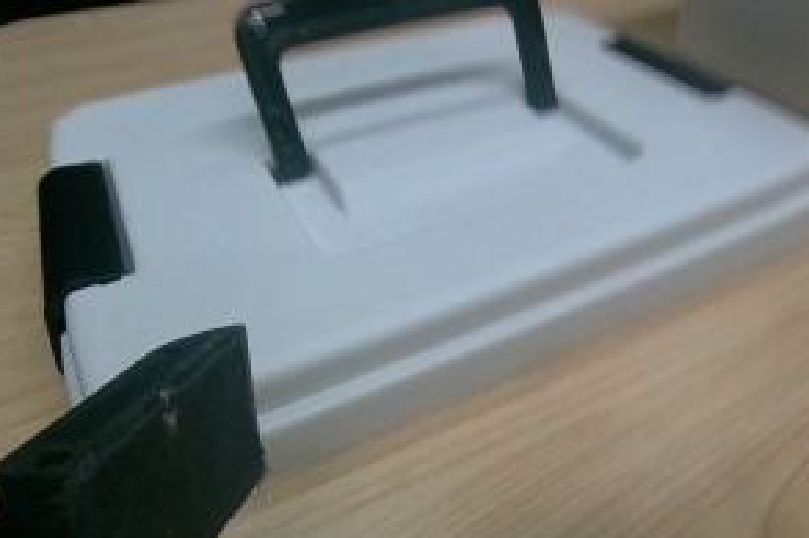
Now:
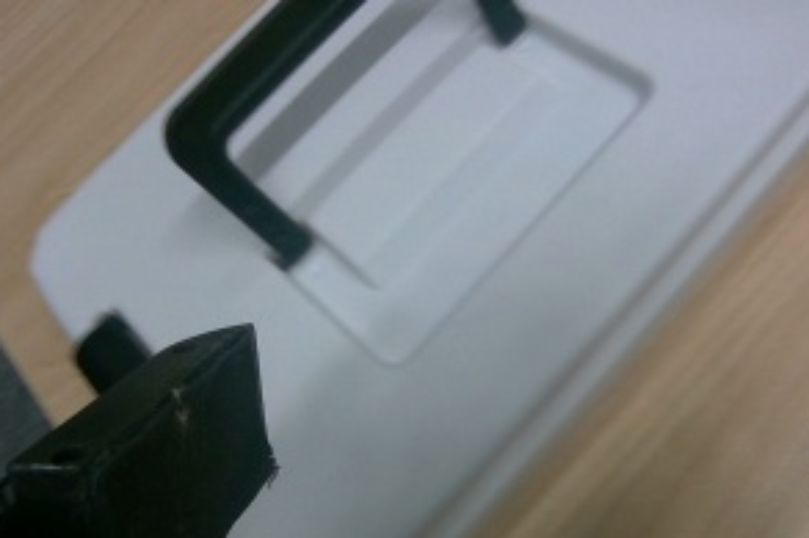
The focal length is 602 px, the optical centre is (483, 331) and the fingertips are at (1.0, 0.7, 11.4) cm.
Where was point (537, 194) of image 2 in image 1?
[517, 192]
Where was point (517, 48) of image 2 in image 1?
[546, 119]
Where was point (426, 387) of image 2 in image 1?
[347, 275]
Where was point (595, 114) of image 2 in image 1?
[588, 162]
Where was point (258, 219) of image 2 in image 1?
[275, 120]
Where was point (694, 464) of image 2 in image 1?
[588, 454]
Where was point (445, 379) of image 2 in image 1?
[369, 274]
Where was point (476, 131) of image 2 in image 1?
[486, 143]
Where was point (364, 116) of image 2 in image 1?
[400, 111]
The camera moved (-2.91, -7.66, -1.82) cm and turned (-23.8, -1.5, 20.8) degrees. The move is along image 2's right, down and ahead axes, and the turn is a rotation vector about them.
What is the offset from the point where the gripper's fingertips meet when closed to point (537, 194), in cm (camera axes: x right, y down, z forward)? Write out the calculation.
Match in image 1: (517, 192)
Lens distortion: small
Without the rotation = (517, 192) rotated by (23.8, 1.5, -20.8) degrees = (427, -121)
Disparity in y = -121 - 194 = -315 px
Pixels from centre = -121 - 331 = -452 px
Depth = (focal length * move down - pixels from centre * move ahead) / disparity = (602 * (-7.66) - (-452) * (-1.82)) / (-315) = (-4611.32 - 822.64) / (-315) = -5433.96 / (-315) = 17.3 cm
Right of the camera = (x - centre x) * depth / focal length = (537 - 483) * 17.3 / 602 = 1.6 cm
Down from the camera = (y - centre y) * depth / focal length = (194 - 331) * 17.3 / 602 = -3.9 cm
From the fingertips = (right, down, depth) - fingertips = (1.6, -3.9, 17.3) - (1.0, 0.7, 11.4) = (0.6, -4.6, 5.9) cm
Would closing now pinch that exact spot? no
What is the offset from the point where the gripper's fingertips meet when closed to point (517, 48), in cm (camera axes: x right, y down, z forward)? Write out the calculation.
Match in image 1: (546, 119)
Lens distortion: small
Without the rotation = (546, 119) rotated by (23.8, 1.5, -20.8) degrees = (425, -245)
Disparity in y = -245 - 48 = -293 px
Pixels from centre = -245 - 331 = -576 px
Depth = (focal length * move down - pixels from centre * move ahead) / disparity = (602 * (-7.66) - (-576) * (-1.82)) / (-293) = (-4611.32 - 1048.32) / (-293) = -5659.64 / (-293) = 19.3 cm
Right of the camera = (x - centre x) * depth / focal length = (517 - 483) * 19.3 / 602 = 1.1 cm
Down from the camera = (y - centre y) * depth / focal length = (48 - 331) * 19.3 / 602 = -9.1 cm
From the fingertips = (right, down, depth) - fingertips = (1.1, -9.1, 19.3) - (1.0, 0.7, 11.4) = (0.1, -9.8, 7.9) cm
Would closing now pinch that exact spot? no
